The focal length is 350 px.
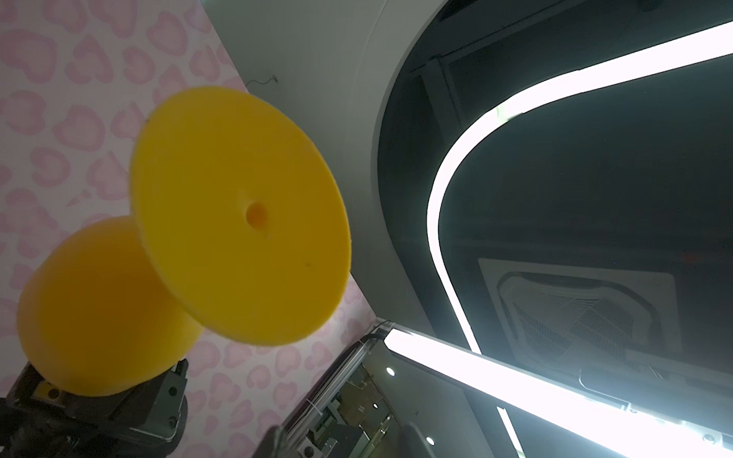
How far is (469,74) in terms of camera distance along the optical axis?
218.2 cm

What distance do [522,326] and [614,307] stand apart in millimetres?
602

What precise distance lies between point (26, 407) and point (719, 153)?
2.15 meters

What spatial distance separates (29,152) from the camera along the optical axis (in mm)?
519

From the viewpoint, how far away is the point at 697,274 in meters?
1.65

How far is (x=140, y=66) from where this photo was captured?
0.62 m

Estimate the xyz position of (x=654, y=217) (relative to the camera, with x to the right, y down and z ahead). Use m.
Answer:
(1.331, -0.042, 1.738)

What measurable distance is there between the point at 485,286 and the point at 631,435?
2052 mm

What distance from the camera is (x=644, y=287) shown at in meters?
1.81

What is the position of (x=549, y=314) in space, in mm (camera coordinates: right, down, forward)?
(1130, 508, 2248)

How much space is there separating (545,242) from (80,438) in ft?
7.34

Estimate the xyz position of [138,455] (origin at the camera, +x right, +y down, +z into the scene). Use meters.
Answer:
(-0.202, 0.188, 0.285)

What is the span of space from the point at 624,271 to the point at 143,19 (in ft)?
7.02

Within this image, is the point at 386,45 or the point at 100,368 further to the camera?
the point at 386,45

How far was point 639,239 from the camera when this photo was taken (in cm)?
177.8

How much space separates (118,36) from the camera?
59.5cm

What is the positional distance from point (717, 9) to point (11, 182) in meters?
2.55

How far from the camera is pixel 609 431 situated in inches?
20.74

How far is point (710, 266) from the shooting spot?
1.61 metres

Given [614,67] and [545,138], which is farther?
[545,138]

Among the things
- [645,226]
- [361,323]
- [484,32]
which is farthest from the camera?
[484,32]

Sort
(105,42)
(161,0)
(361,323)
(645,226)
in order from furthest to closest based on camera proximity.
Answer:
(645,226) > (361,323) > (161,0) > (105,42)
